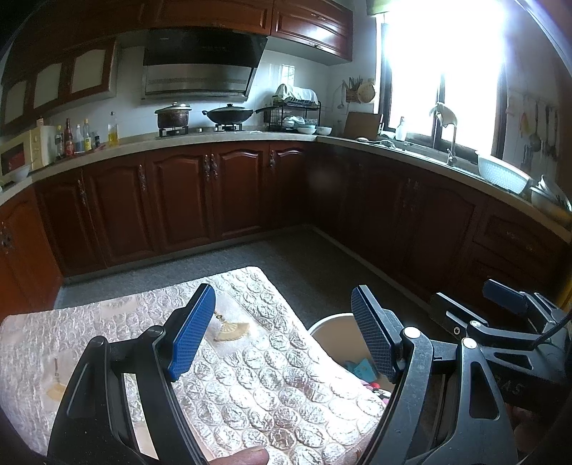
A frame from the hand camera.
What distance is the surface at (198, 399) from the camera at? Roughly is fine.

0.2 metres

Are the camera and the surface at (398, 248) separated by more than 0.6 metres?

yep

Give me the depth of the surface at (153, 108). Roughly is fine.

1.3 metres

